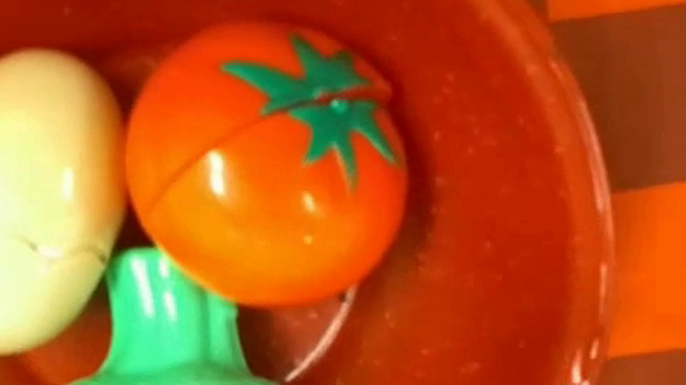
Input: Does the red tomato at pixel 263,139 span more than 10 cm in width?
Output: No.
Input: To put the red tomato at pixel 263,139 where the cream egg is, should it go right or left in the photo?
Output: Left.
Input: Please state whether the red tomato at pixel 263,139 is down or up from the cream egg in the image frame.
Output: Up.
